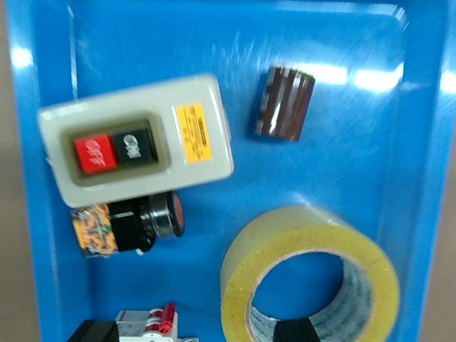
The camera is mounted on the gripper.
Pick the yellow sticker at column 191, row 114 as your reference: is the blue tray at column 383, row 46 to the left or to the right in the frame? Answer in JSON.
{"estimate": "right"}
If you start at the blue tray at column 383, row 46 and move toward the yellow sticker in the picture, do you go down or up? Answer in JSON.
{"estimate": "down"}
left or right: which way does the yellow sticker go to reach the tape? Answer in JSON.
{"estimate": "right"}
In the wrist camera image, which vertical direction is the blue tray at column 383, row 46 from the tape? Reply with down or up. Answer in JSON.
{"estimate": "up"}
Does the yellow sticker have a width above 3 centimeters? Answer in JSON.
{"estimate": false}
